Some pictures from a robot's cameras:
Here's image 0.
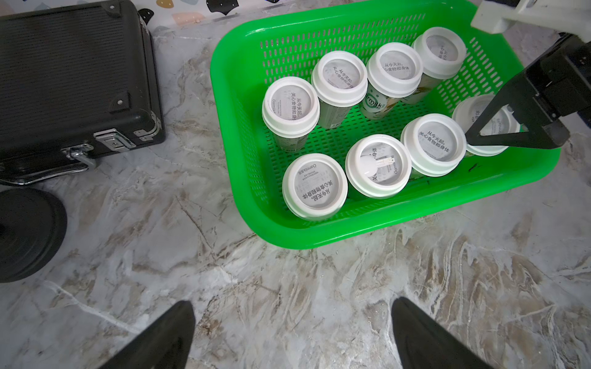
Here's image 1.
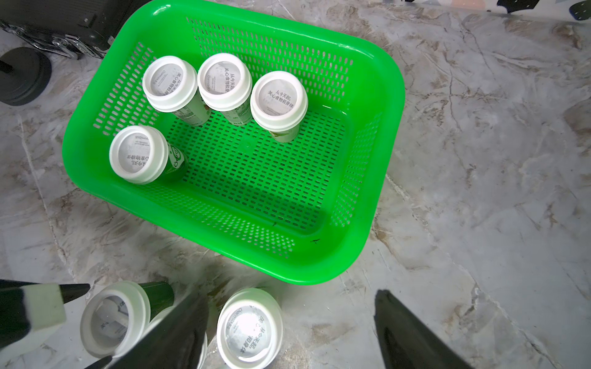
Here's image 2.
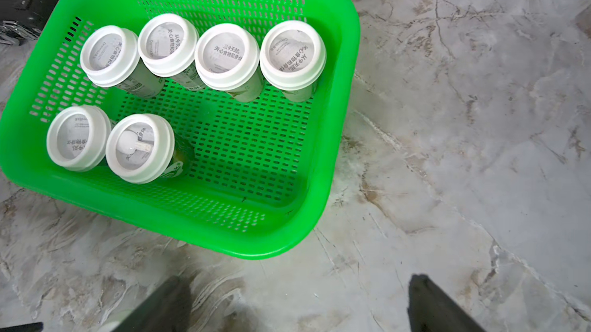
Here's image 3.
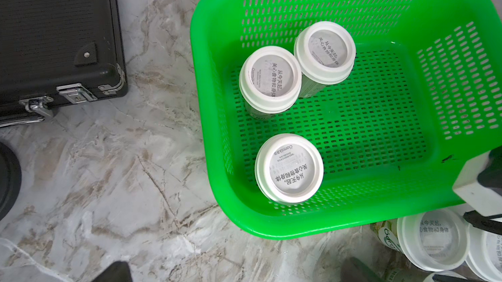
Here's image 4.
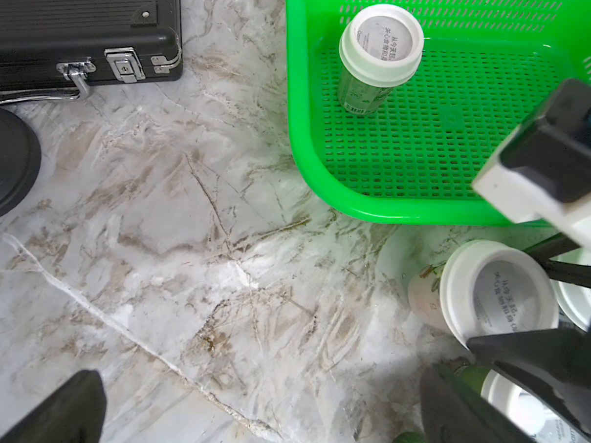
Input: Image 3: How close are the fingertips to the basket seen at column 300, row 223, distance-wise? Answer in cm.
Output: 12.3 cm
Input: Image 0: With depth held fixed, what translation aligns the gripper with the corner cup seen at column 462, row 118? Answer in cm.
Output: 20.6 cm to the right and 4.8 cm up
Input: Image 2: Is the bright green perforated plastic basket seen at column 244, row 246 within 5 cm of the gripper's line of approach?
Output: nope
